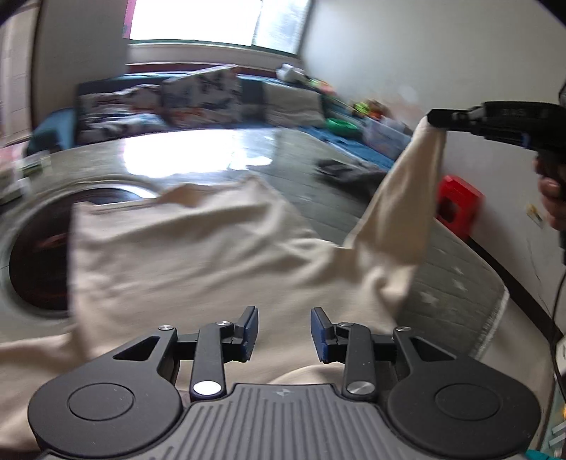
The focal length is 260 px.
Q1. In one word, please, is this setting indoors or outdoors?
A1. Indoors

Q2. What's the range from the camera to the point at (442, 276)? I need it in centimetres. A rough figure will do.
A2. 33 cm.

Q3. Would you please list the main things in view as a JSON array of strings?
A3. ["cream garment", "table", "black gripper", "patterned cushions", "window", "red object", "dark round object"]

Q4. What distance separates the spot at (330, 187) from the camera? I need it in centimetres. A rough figure will do.
A4. 46 cm.

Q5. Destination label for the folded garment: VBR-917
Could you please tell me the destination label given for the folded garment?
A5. VBR-917

Q6. From the camera, how far is the point at (456, 205)? I need it in centimetres. A rough figure will do.
A6. 154 cm.

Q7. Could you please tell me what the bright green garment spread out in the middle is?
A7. It's cream or beige, not green; it looks like a shirt.

Q8. Quick one: the cream shirt at (198, 255) nearer the lens than the spot at (403, 39)? (yes/no)
A8. Yes.

